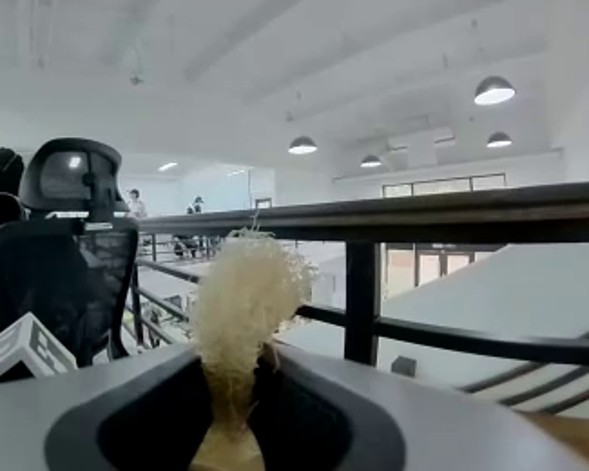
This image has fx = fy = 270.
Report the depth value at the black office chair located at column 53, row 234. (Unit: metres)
Estimated at 0.48 m.
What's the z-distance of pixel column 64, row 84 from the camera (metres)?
2.83 m from the camera.
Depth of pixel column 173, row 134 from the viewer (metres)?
It's about 4.33 m away.
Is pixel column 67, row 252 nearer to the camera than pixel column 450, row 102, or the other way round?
Pixel column 67, row 252 is closer.
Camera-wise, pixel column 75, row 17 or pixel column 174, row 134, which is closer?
Looks like pixel column 75, row 17.
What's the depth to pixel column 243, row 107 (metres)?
Close to 5.29 m.
